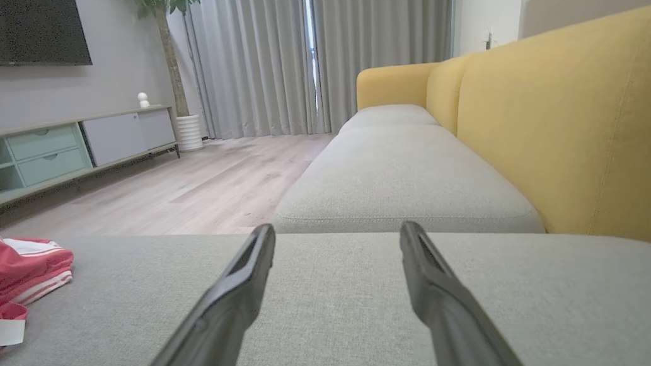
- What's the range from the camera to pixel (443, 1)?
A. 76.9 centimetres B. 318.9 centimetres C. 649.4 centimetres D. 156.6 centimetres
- B.
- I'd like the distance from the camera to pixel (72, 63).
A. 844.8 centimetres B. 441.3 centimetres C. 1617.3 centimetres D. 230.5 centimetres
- D.
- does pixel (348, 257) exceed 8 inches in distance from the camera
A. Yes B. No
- A.
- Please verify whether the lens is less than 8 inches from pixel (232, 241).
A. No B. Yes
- A.
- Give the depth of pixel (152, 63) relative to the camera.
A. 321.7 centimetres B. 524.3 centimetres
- A.
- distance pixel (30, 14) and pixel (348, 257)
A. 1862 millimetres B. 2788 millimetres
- B.
